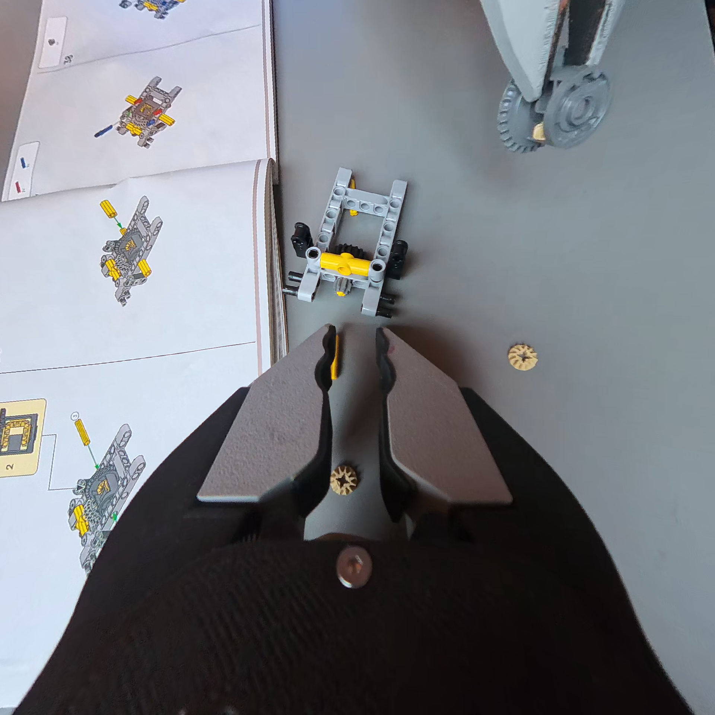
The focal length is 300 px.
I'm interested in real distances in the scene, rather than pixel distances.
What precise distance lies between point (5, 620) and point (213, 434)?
172 mm

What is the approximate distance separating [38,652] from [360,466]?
0.542 feet

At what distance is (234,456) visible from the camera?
73 millimetres

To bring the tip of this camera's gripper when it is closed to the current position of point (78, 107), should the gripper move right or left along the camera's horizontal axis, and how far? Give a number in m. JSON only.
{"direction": "left", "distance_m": 0.204}

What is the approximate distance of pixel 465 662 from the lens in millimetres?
41

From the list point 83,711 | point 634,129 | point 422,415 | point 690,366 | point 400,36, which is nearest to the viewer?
point 83,711

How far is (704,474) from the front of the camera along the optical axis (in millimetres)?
127

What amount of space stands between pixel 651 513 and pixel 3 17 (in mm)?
582

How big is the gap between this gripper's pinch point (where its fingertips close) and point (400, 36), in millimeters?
217

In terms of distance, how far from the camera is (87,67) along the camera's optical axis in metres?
0.230

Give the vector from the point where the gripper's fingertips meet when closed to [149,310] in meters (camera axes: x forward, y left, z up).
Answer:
(0.015, 0.116, 0.011)

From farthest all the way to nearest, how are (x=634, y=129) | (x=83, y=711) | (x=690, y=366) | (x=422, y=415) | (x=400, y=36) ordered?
(x=400, y=36) > (x=634, y=129) > (x=690, y=366) > (x=422, y=415) > (x=83, y=711)

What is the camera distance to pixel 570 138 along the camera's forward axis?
9.8cm

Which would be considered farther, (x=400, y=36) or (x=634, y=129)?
(x=400, y=36)

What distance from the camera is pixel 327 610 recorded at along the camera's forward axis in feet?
0.147

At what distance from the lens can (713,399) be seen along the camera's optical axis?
0.134 meters

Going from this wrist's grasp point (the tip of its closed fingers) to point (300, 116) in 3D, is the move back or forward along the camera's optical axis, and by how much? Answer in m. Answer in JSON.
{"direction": "forward", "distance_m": 0.048}

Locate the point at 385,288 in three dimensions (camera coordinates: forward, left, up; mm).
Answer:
(164, -16, 37)

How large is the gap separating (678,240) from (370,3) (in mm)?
261

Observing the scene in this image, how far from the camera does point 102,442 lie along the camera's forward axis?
0.509ft

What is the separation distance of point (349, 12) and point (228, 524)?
0.329m

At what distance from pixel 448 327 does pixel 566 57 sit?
102mm

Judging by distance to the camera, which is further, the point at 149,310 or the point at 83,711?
the point at 149,310

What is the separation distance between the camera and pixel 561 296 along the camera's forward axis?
0.153m

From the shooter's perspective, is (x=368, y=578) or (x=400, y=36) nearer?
(x=368, y=578)

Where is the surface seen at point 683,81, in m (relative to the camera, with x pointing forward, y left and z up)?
(0.176, -0.191, 0.162)

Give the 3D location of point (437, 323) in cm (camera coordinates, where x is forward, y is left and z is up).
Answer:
(15.6, -4.1, 1.8)
